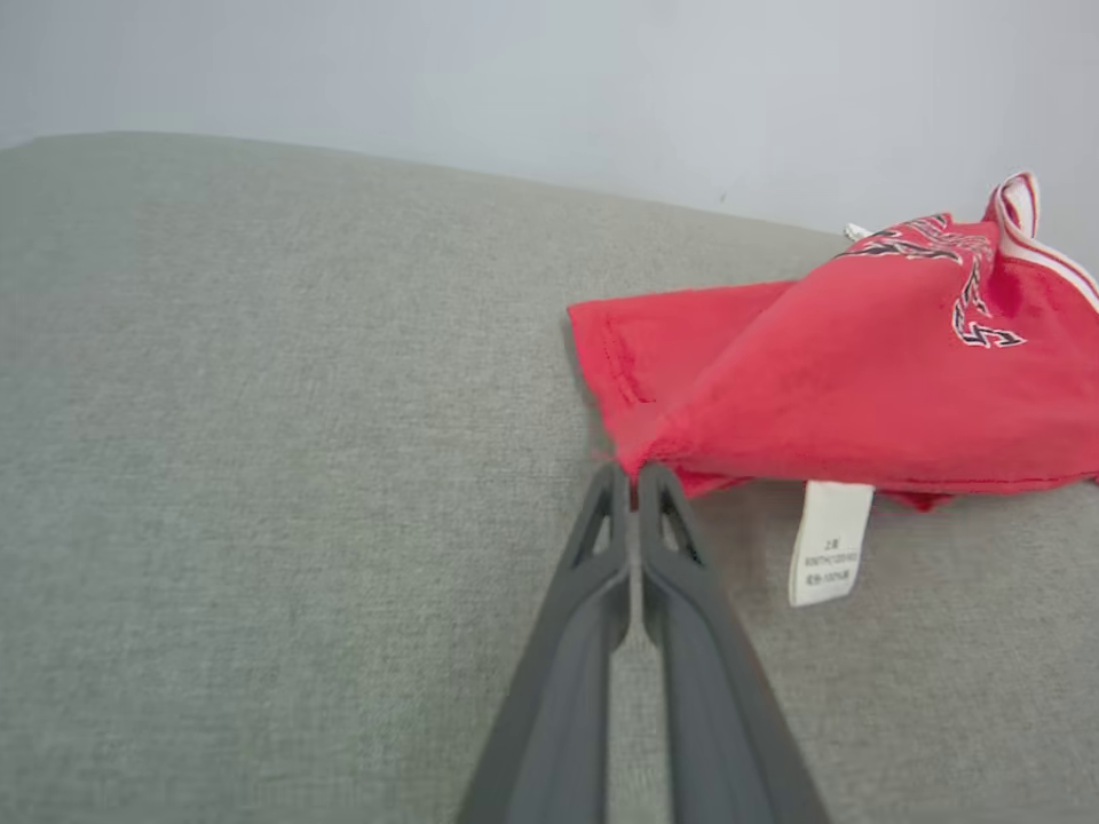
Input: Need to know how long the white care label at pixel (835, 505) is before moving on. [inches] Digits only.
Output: 1.3
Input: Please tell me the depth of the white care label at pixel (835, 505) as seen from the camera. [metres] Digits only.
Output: 0.152
